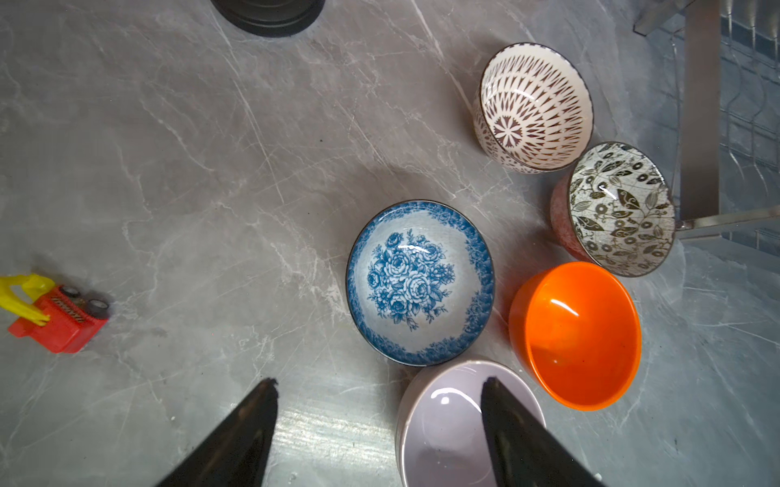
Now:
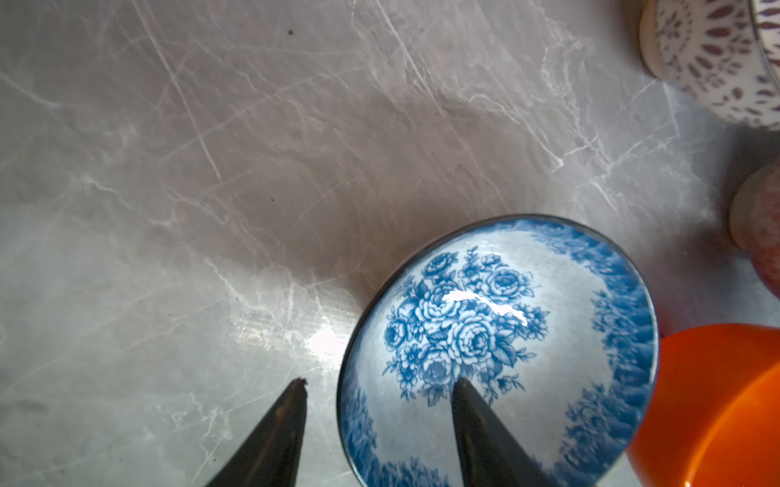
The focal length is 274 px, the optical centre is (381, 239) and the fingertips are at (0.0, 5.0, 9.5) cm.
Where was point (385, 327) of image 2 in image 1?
[367, 273]
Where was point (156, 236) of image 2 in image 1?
[247, 231]
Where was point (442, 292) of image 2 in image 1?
[397, 259]
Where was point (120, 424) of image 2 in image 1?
[207, 346]
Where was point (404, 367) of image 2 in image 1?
[379, 300]
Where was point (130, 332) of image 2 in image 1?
[224, 285]
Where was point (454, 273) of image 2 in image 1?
[403, 248]
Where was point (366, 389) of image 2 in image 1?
[359, 303]
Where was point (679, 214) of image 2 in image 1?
[524, 222]
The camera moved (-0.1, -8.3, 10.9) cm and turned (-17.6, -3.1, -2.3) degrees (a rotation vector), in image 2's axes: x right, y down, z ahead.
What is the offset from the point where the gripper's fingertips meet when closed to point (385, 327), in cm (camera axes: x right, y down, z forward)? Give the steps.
Match in image 1: (367, 273)
Lens distortion: small
With the camera's turn undone = (367, 273) rotated by (17.6, 3.1, 2.3) degrees = (382, 188)
Parallax in y = 188 - 327 = -139 px
Pixels from centre = 188 - 239 = -51 px
Depth = (focal length * move down - pixels from centre * move ahead) / parallax = (274 * (-8.3) - (-51) * 10.9) / (-139) = (-2274.2 - (-555.9)) / (-139) = -1718.3 / (-139) = 12.4 cm
Right of the camera ~ 0.2 cm
Down from the camera ~ 3.7 cm
From the fingertips = (right, down, depth) - fingertips = (0.2, 3.7, 12.4) - (0.0, 5.0, 9.5) = (0.2, -1.3, 2.9) cm
Between the fingers? no
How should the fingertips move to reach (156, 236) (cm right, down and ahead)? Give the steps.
Match in image 1: (247, 231)
Lens distortion: small
With the camera's turn undone = (247, 231) rotated by (17.6, 3.1, 2.3) degrees = (260, 139)
Parallax in x = 260 - 156 = 104 px
Pixels from centre = 260 - 381 = -121 px
Depth = (focal length * move right - pixels from centre * move ahead) / parallax = (274 * (-0.1) - (-121) * 10.9) / 104 = (-27.4 - (-1318.9)) / 104 = 1291.5 / 104 = 12.4 cm
Right of the camera = (x - centre x) * depth / focal length = (156 - 381) * 12.4 / 274 = -10.2 cm
Down from the camera = (y - centre y) * depth / focal length = (236 - 239) * 12.4 / 274 = -0.1 cm
From the fingertips = (right, down, depth) - fingertips = (-10.2, -0.1, 12.4) - (0.0, 5.0, 9.5) = (-10.2, -5.1, 2.9) cm
Between the fingers? no
